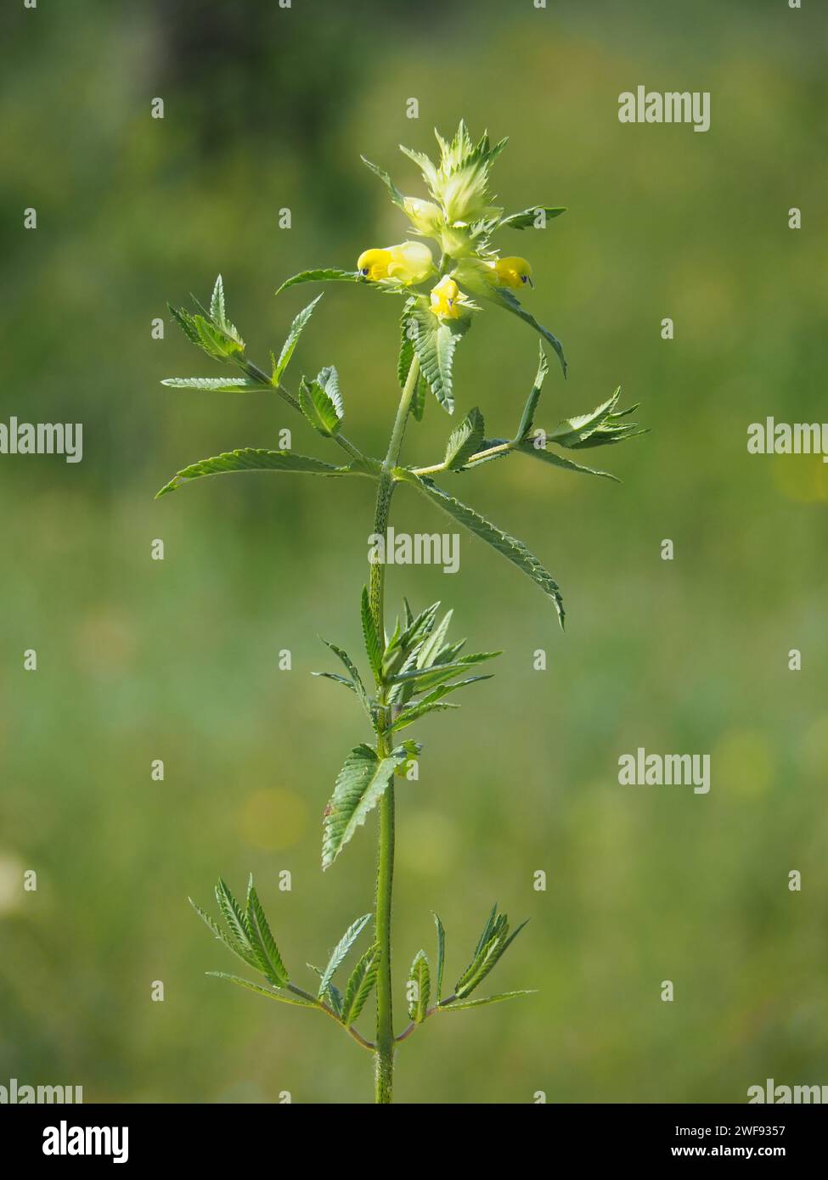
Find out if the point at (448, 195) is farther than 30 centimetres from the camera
yes
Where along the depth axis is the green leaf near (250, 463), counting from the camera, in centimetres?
49.4
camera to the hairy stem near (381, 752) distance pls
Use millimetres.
500
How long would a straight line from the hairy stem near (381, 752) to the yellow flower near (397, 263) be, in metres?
0.128
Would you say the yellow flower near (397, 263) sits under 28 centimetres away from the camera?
no
